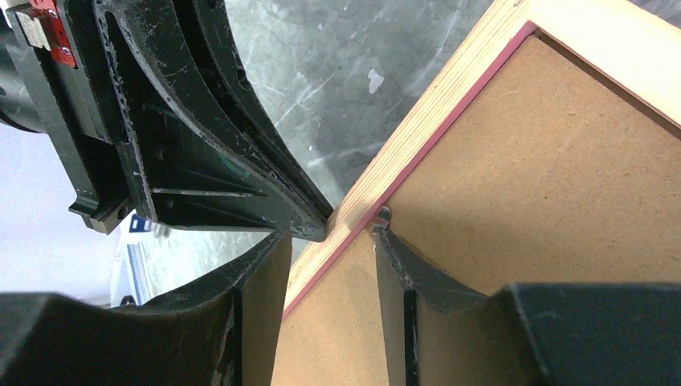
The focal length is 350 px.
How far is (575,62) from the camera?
0.103m

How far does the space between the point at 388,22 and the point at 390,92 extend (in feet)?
0.119

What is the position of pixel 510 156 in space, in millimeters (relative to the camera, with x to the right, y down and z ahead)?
(55, -12, 117)

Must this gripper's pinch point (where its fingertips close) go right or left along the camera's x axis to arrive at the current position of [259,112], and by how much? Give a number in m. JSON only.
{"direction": "left", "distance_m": 0.033}

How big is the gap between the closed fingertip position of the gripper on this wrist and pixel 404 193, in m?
0.035

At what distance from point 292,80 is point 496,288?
181mm

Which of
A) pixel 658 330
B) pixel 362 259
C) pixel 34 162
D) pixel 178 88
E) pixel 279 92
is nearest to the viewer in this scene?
pixel 658 330

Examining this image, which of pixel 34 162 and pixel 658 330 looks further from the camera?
pixel 34 162

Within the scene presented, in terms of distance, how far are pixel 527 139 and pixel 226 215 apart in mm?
135

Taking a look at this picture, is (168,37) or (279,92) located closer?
(168,37)

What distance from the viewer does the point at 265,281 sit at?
0.099m

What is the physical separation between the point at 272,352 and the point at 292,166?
80 millimetres

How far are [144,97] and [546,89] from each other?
0.449ft

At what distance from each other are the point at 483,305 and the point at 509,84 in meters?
0.100

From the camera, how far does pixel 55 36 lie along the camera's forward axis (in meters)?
0.099

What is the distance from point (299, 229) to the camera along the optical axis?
17.2 centimetres

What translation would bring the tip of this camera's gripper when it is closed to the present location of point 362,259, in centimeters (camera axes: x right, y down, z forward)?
(1.3, 1.4, 1.8)

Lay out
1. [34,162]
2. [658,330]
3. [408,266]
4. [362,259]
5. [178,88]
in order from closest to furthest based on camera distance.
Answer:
[658,330] → [408,266] → [178,88] → [362,259] → [34,162]

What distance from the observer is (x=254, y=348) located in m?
0.089

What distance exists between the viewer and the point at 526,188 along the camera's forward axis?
11.3cm

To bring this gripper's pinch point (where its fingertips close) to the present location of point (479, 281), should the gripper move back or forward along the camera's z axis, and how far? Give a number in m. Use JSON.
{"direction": "back", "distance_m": 0.024}

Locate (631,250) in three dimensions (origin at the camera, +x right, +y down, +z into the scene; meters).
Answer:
(0.078, 0.016, 0.094)

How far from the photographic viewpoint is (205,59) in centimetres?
13.2

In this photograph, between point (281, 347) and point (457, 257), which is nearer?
point (457, 257)

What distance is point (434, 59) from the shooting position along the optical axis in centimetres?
15.4

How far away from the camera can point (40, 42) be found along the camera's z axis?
99mm

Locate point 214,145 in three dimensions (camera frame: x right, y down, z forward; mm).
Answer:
(-50, -17, 133)
